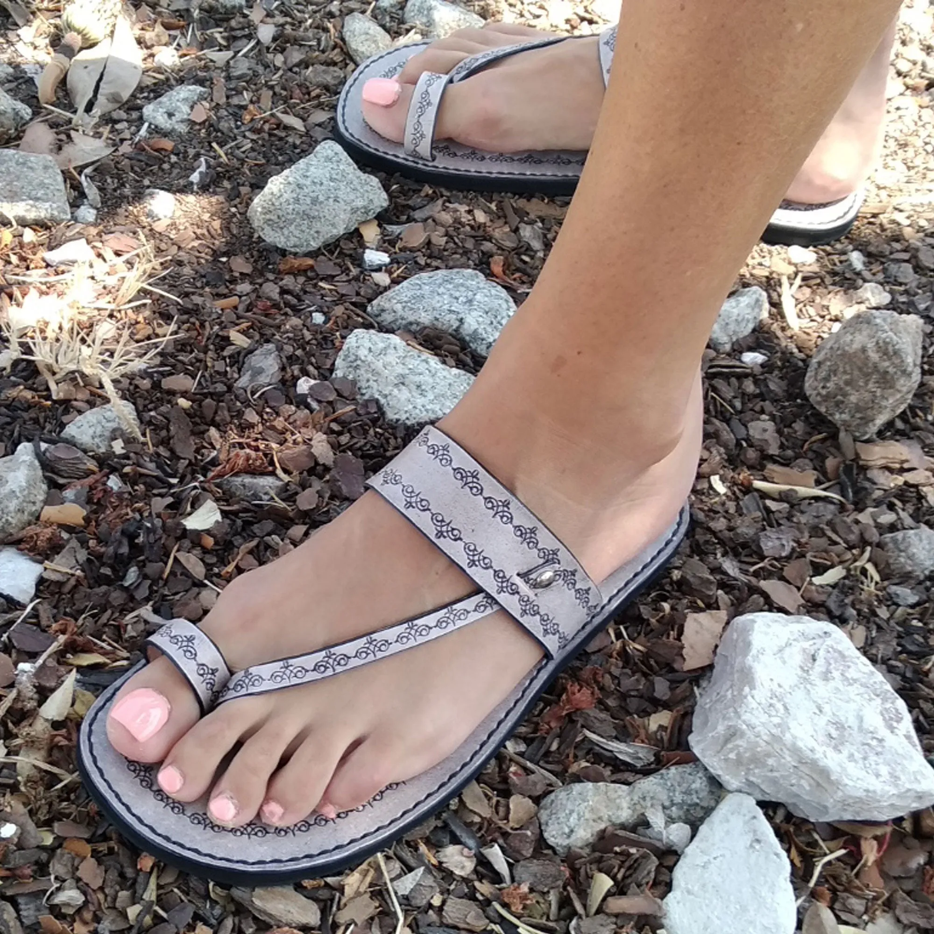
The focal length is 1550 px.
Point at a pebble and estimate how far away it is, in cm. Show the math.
Location: (626, 805)
Edges: (540, 822), (719, 784)
Size in pixels = √((719 - 540)² + (822 - 784)²) = 183 px
Physical size ≈ 6.4 cm
Distance = focal length · physical size / size in pixels = 1550 · 6.4 / 183 = 54.2 cm
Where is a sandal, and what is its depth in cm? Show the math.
Location: (400, 806)
Edges: (144, 848), (685, 507)
Size in pixels = √((685 - 144)² + (848 - 507)²) = 640 px
Physical size ≈ 22.3 cm
Distance = focal length · physical size / size in pixels = 1550 · 22.3 / 640 = 54.0 cm
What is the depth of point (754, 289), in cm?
71.6
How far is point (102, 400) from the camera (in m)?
0.642
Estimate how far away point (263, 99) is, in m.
0.801
